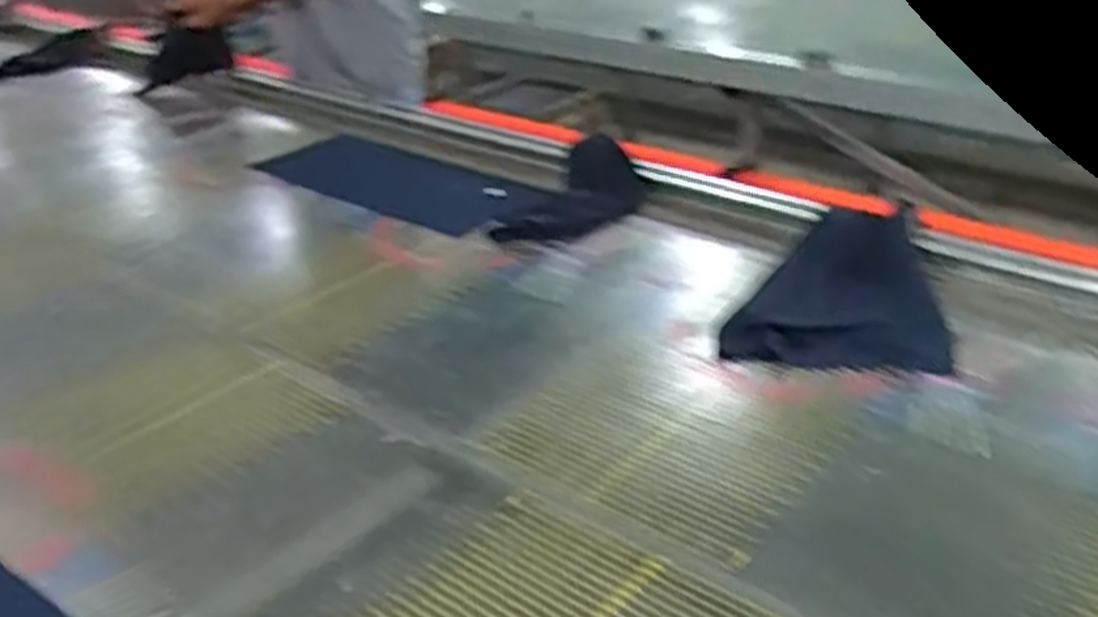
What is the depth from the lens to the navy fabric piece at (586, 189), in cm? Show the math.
Edge pixels: (501, 243), (611, 137)
Physical size across the line of sight ~ 22.1 cm
Size in the image = sqrt((611 - 501)**2 + (243 - 137)**2) = 153 px
Focal length ~ 990 px
Distance from the camera = focal length * physical size / size in the image = 990 * 22.1 / 153 = 143.0 cm
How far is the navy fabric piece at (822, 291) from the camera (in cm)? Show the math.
Edge pixels: (718, 337), (952, 337)
Physical size across the line of sight ~ 26.9 cm
Size in the image = 952 - 718 = 234 px
Distance from the camera = focal length * physical size / size in the image = 990 * 26.9 / 234 = 113.8 cm
